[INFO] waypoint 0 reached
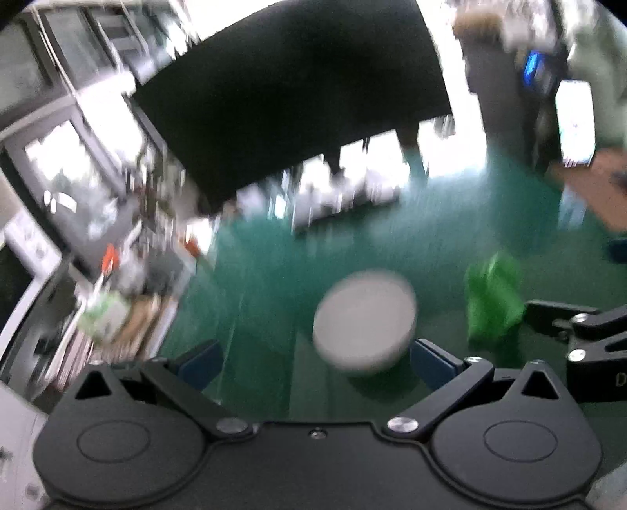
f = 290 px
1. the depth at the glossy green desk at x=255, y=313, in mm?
469
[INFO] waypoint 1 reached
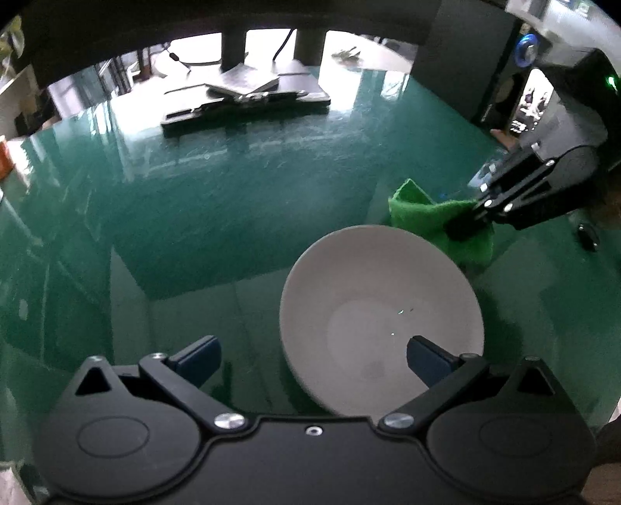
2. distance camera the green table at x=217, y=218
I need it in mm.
224
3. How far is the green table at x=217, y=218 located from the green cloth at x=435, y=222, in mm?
176
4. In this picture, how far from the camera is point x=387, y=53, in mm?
722
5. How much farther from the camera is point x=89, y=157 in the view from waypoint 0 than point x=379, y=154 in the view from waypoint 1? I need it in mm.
722
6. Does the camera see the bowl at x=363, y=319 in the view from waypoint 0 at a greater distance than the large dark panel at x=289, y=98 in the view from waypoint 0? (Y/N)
N.
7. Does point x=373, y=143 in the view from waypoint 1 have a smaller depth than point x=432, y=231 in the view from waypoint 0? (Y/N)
Y.
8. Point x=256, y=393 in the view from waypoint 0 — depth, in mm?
354
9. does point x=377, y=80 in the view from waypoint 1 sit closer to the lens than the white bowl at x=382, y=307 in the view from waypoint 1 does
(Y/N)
N.
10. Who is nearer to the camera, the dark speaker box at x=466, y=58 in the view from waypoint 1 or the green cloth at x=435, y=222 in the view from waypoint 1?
green cloth
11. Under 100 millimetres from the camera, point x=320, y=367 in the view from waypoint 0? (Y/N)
N.
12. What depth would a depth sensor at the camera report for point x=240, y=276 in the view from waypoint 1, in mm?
200
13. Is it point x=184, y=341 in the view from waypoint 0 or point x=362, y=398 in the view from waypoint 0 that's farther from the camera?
point x=184, y=341 in the view from waypoint 0
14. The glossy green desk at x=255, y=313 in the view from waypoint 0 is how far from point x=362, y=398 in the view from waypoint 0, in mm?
241
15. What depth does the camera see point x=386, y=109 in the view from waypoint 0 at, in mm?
454
